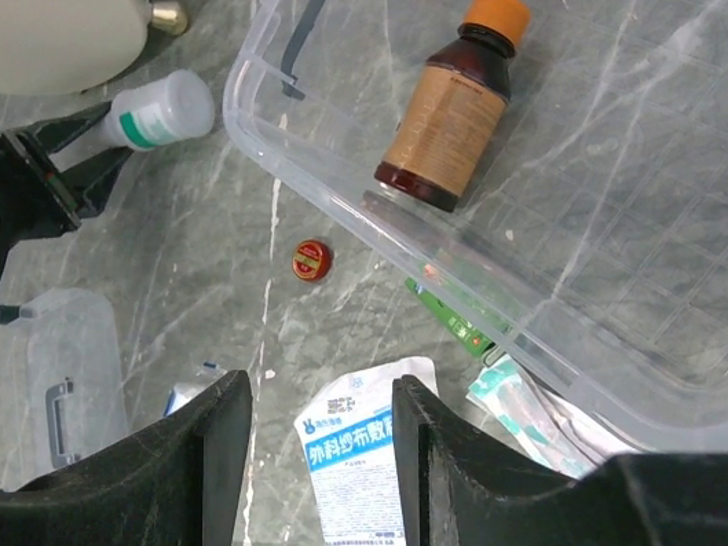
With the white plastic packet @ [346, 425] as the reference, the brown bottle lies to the right in the picture.
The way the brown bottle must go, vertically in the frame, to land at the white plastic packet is down.
